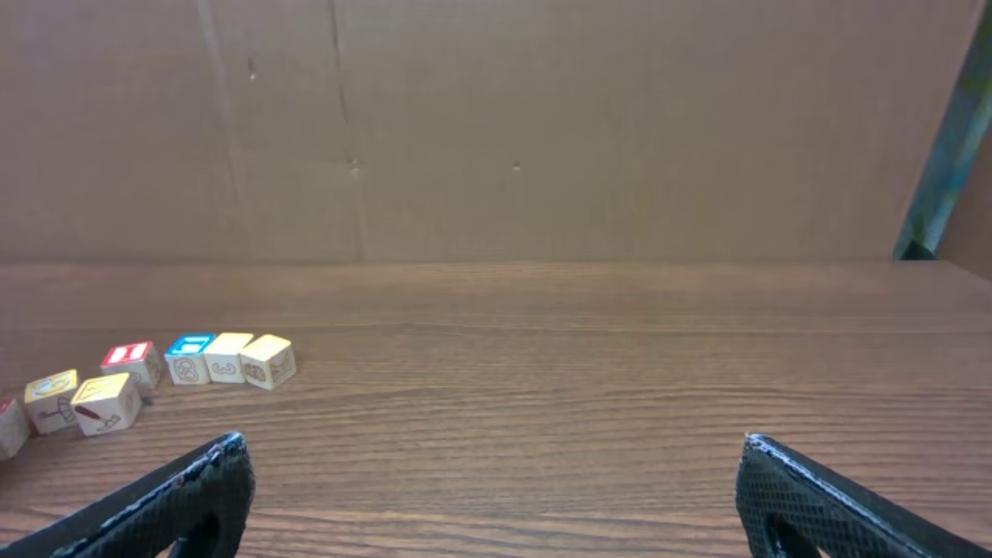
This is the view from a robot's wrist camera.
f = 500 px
1. Reading the objects left to right like words in a sentence, does the pale block at [267, 358] come before or after the wooden block at [50, 392]?
After.
2. If I want a cropped picture showing the pale block at [267, 358] without the wooden block at [50, 392], should I cut from the left or right side?
Left.
